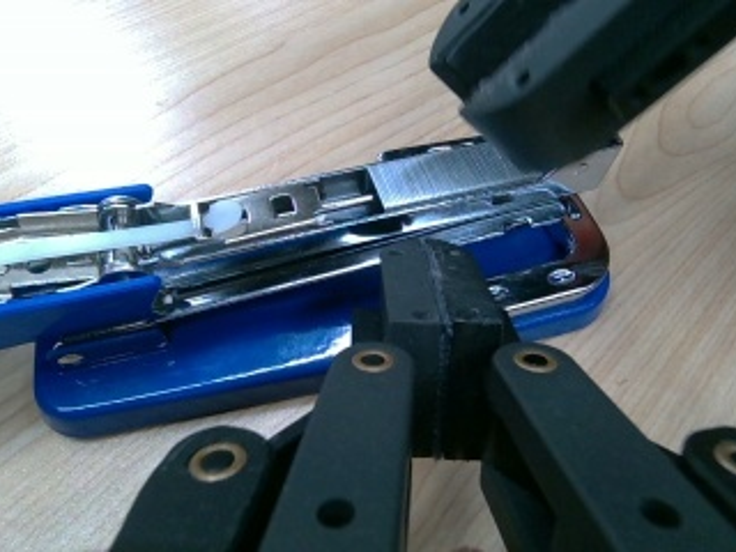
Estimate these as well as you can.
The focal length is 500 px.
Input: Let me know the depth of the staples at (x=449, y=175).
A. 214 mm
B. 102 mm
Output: B
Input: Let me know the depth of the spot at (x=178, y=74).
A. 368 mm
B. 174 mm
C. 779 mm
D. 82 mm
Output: B
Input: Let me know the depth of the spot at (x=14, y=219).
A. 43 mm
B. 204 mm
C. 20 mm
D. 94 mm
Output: D
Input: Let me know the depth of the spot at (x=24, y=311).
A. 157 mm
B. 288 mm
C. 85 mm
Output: C
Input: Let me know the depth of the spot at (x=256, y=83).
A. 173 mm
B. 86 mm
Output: A
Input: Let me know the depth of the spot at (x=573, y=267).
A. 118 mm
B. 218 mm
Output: A
